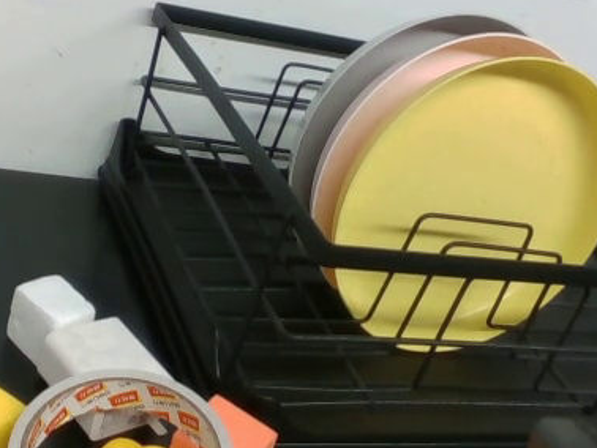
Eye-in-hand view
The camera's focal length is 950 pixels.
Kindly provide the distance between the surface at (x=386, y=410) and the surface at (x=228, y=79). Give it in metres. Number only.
0.297
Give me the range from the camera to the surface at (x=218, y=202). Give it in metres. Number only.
0.684
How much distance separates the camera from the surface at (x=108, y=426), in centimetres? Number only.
44.8
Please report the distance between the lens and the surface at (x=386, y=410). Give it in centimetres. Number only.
52.4
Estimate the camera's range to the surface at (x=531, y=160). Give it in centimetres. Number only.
62.1
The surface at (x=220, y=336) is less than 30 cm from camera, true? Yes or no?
no
